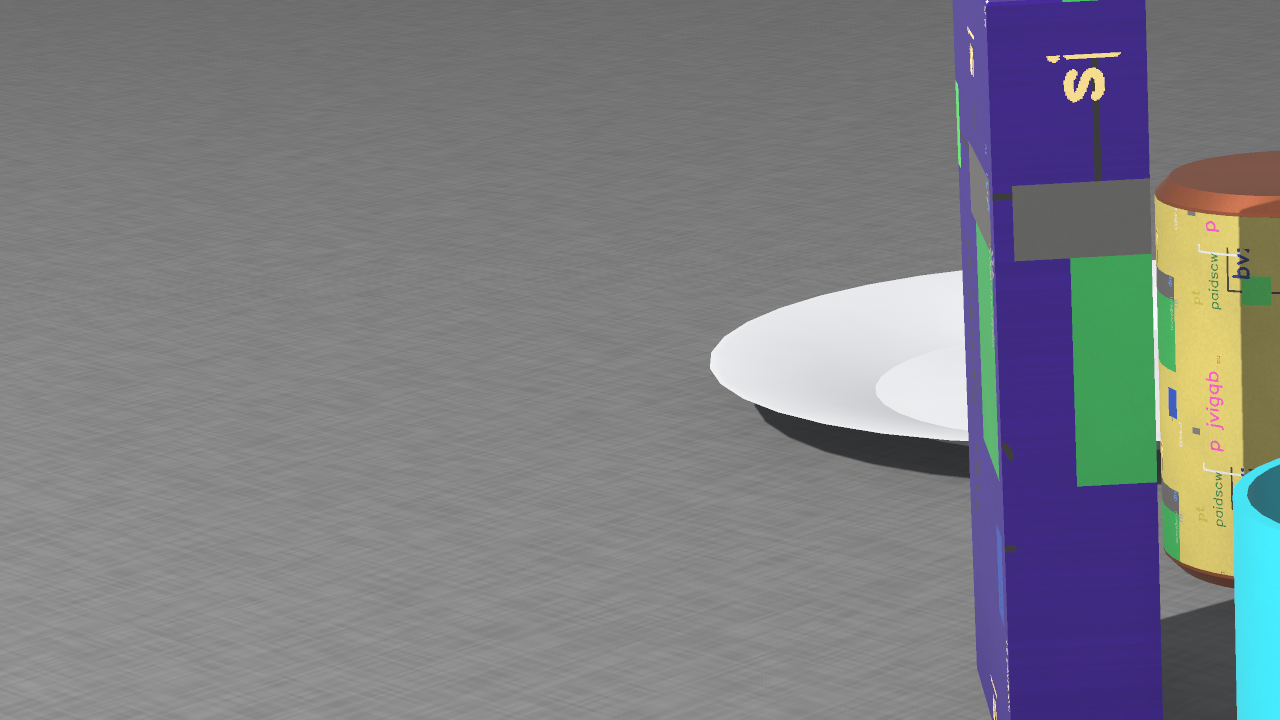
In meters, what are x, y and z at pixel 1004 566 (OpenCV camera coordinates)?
(0.084, 0.048, 0.852)

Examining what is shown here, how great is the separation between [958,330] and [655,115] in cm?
53.6

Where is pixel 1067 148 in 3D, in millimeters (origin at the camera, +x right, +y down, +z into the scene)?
(96, -47, 828)

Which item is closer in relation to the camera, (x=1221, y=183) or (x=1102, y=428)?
(x=1102, y=428)

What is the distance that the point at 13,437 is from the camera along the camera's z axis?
125.3 centimetres

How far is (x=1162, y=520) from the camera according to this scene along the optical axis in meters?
1.04

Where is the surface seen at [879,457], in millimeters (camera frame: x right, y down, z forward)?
(76, 31, 1165)

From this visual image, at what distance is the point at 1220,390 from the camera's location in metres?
0.99

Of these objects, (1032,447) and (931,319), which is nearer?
(1032,447)

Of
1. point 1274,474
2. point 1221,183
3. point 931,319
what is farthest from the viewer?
point 931,319

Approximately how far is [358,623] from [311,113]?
0.88 m

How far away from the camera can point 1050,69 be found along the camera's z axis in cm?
82.3

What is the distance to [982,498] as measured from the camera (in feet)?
2.97

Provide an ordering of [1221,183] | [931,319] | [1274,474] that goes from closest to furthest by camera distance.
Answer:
[1274,474]
[1221,183]
[931,319]

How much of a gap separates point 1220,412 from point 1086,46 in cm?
20.1

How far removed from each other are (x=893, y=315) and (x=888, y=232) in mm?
203

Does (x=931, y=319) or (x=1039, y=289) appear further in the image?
(x=931, y=319)

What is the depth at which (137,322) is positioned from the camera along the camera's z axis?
1419 millimetres

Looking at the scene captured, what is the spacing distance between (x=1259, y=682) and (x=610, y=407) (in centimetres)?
49.2

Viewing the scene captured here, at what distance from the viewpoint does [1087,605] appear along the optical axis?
0.85m

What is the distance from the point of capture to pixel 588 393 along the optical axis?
4.160 feet

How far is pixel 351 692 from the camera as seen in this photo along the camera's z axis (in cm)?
96.6

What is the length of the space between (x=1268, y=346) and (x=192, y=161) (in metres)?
0.87
